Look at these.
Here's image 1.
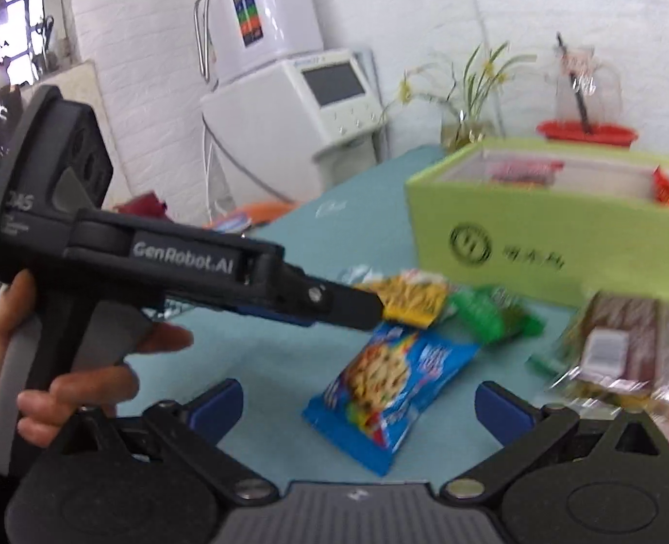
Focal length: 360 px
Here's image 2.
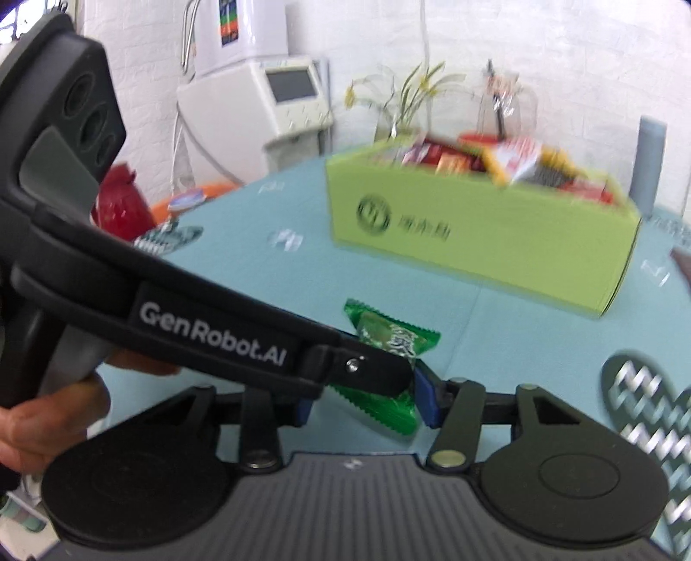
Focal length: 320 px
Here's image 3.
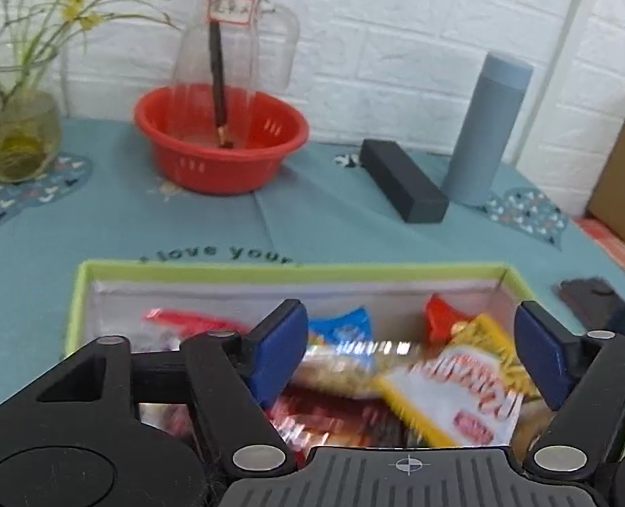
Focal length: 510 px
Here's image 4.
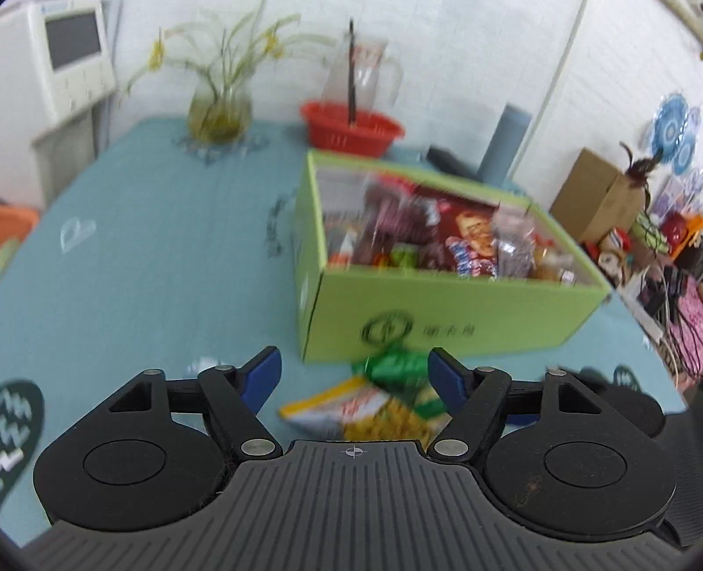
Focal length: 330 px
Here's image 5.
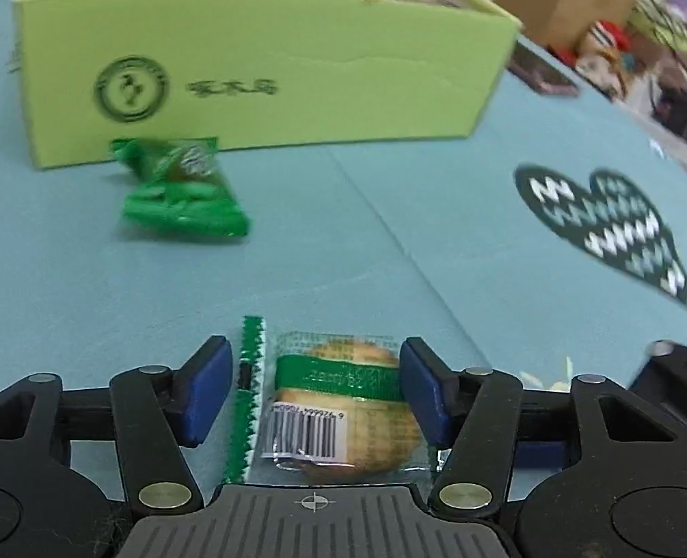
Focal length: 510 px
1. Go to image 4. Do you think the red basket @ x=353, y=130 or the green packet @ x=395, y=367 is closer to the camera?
green packet
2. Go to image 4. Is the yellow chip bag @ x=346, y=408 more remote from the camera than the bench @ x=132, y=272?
No.
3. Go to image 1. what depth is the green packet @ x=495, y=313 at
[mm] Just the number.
196
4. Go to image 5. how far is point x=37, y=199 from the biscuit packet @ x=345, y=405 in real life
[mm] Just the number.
169
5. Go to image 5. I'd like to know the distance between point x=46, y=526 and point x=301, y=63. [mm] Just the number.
234
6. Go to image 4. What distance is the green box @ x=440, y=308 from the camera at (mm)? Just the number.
204
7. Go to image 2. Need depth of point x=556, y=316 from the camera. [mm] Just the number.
218
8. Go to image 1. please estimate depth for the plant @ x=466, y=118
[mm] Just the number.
583
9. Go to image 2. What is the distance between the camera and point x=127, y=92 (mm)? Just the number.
680
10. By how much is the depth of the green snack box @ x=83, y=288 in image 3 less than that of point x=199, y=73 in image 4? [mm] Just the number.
132
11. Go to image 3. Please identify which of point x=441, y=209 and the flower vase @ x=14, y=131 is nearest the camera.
flower vase @ x=14, y=131
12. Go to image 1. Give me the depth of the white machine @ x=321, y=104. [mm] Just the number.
695
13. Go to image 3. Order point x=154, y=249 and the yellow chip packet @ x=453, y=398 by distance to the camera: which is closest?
yellow chip packet @ x=453, y=398
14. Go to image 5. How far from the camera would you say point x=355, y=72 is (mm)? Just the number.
256
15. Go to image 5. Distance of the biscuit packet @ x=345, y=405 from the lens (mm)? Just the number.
144
